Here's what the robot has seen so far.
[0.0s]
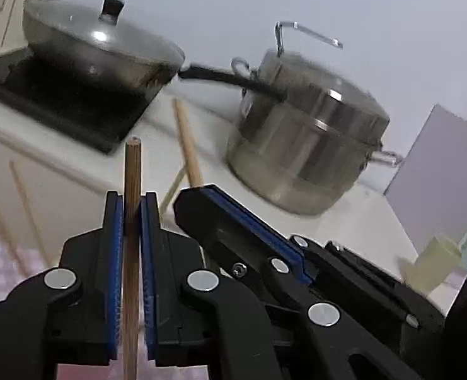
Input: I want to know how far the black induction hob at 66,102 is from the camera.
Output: I'd say 0.556 m.
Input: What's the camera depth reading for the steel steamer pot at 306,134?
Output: I'd estimate 0.628 m.
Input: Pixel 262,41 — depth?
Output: Approximately 0.884 m.
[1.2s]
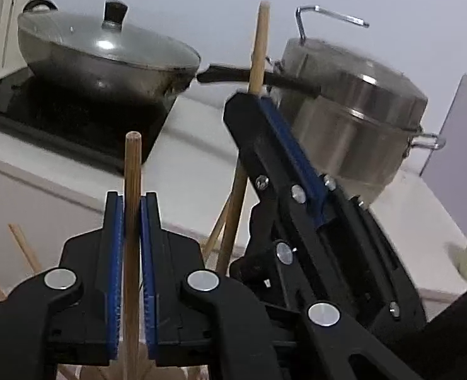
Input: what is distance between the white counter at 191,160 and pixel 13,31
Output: About 0.593 m, straight-line.
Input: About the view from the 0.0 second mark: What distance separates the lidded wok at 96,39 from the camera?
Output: Somewhere near 0.568 m.
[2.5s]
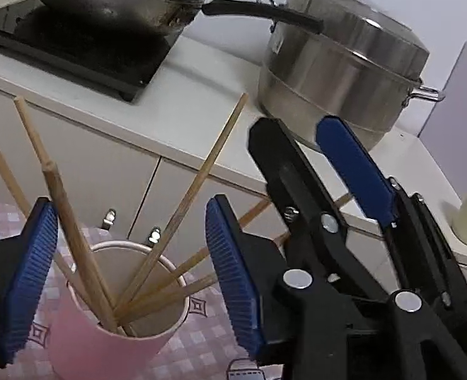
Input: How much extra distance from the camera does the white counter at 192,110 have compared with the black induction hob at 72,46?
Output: Estimated 0.088 m.
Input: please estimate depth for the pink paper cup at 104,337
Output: Around 0.209 m.
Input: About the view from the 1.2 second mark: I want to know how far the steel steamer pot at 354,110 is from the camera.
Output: Looks like 0.545 m.
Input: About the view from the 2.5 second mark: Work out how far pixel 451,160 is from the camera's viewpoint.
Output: Looks like 0.845 m.
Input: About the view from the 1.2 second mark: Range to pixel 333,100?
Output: The depth is 0.553 m.
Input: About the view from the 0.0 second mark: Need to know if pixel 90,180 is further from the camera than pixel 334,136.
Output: No.
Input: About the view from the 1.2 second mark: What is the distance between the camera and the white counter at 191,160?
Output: I'd say 0.628 m.
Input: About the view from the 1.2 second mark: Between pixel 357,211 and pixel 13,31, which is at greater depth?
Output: pixel 13,31
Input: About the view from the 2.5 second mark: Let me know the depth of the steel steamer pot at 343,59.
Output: 0.540 m.
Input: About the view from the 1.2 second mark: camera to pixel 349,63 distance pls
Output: Roughly 0.544 m from the viewpoint.
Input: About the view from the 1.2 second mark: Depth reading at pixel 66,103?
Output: I'd estimate 0.540 m.
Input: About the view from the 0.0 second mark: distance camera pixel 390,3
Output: Depth: 0.841 m.
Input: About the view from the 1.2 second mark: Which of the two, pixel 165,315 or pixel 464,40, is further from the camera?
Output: I'd go with pixel 464,40.
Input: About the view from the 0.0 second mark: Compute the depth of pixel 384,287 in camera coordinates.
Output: Looks like 0.154 m.
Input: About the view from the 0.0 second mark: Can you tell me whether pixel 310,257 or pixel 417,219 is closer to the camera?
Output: Pixel 310,257 sits closer.
